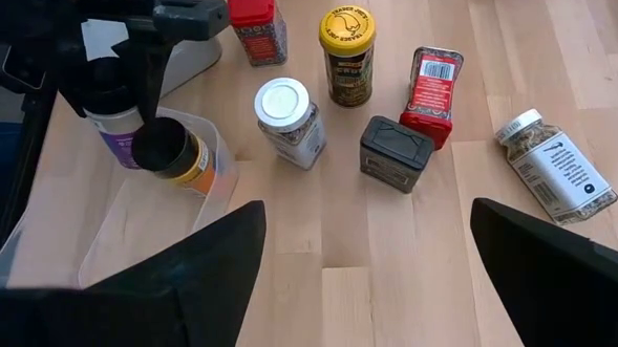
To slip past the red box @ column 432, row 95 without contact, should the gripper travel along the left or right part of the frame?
Left.

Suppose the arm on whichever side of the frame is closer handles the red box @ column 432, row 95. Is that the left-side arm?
No.

